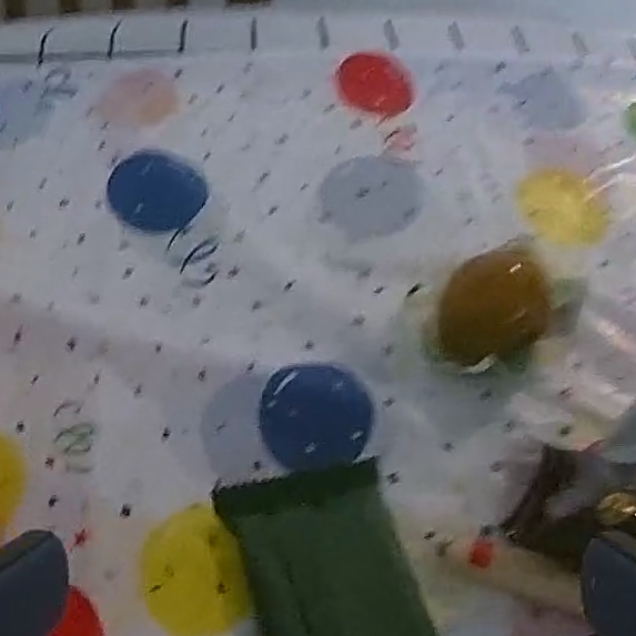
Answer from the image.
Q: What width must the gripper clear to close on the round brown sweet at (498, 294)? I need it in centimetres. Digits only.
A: 4.3
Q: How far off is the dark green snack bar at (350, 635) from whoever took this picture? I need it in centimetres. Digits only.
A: 22.3
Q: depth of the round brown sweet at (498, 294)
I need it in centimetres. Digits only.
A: 28.6
